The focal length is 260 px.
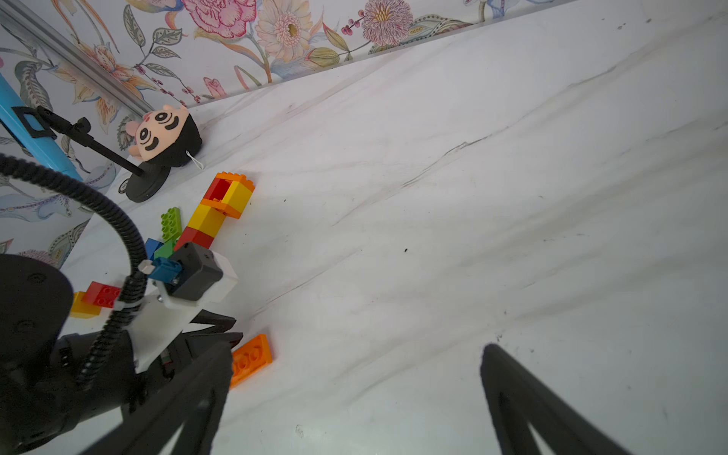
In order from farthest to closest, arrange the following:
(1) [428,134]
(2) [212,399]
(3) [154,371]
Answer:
(1) [428,134] > (3) [154,371] > (2) [212,399]

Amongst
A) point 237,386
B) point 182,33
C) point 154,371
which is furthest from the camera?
point 182,33

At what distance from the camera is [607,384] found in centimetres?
19.2

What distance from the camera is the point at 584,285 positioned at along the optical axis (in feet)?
0.725

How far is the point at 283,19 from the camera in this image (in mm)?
477

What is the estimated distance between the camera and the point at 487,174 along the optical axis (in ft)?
0.971

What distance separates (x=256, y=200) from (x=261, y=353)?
0.734ft

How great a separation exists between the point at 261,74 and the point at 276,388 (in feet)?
1.910

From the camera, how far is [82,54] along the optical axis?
60.7 centimetres

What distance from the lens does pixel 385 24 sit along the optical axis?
1.506 ft

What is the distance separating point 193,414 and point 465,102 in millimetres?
396

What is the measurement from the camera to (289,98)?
51.0cm

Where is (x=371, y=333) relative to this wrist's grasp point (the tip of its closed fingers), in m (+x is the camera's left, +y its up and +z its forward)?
(-0.016, -0.062, 0.172)

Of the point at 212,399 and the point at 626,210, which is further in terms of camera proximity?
the point at 626,210

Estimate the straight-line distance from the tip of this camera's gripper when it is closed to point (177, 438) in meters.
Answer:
0.059

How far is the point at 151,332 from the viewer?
201mm

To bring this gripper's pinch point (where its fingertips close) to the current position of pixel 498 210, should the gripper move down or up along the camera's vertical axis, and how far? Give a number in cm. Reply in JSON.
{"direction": "up", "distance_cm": 5.9}

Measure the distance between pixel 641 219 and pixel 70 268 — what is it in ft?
3.026

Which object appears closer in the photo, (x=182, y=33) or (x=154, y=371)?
(x=154, y=371)

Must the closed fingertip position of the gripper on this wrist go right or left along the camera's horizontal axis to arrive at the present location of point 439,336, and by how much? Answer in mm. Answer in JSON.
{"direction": "right", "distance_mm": 80}

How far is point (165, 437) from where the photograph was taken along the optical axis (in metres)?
0.064

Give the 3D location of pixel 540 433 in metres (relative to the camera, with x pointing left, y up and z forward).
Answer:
(-0.048, -0.052, 0.066)

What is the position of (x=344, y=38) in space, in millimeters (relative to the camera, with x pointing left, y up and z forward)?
(22, 321, 489)

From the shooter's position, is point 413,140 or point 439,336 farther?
point 413,140

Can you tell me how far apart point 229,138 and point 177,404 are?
54.1cm

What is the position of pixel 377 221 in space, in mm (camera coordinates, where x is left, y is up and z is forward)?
(-28, -4, 322)

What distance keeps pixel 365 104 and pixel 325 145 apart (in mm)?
93
